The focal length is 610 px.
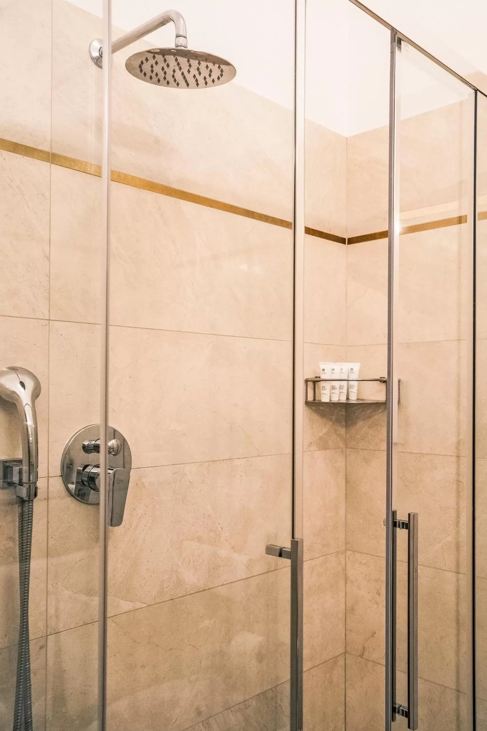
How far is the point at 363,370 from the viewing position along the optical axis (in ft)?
4.60

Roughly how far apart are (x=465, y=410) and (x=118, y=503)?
2.81 feet

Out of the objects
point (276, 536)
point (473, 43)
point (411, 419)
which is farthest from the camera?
point (473, 43)

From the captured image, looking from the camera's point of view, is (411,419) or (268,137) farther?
(411,419)

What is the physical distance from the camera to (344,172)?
1.46m

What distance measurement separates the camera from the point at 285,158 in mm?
1115

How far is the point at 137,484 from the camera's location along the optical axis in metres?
0.95

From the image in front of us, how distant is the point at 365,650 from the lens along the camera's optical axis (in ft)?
4.77

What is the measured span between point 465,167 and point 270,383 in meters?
0.75

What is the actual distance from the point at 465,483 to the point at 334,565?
37 centimetres

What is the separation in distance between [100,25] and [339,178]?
696 millimetres

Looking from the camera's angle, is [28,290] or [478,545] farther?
[478,545]

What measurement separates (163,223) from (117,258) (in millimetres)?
92

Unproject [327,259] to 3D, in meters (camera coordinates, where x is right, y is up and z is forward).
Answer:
(0.20, 0.25, 1.46)

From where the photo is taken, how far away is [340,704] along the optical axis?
1454mm

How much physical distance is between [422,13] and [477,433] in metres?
1.23

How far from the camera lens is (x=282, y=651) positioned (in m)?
1.09

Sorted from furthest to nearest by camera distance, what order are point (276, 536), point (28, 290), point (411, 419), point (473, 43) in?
point (473, 43), point (411, 419), point (276, 536), point (28, 290)

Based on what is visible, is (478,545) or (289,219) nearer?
(289,219)

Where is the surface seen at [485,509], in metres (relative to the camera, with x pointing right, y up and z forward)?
(0.56, -0.33, 1.40)

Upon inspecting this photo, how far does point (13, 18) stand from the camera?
91cm

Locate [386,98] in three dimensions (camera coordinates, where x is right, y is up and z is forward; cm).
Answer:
(32, 59, 134)

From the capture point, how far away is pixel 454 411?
139cm
